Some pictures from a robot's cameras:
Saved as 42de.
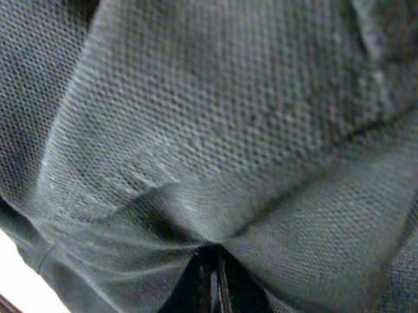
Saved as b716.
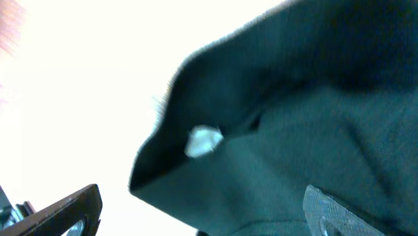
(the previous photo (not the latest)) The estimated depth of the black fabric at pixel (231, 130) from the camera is 5.2 cm.
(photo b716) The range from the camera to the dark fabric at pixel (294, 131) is 16.7 cm.
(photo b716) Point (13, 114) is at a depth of 45.7 cm.
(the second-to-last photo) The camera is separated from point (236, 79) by 4.9 cm.
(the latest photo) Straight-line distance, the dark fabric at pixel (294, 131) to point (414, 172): 7.5 cm.
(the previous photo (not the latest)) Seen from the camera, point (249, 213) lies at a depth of 6.2 cm.
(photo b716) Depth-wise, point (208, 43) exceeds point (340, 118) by 6.6 cm.
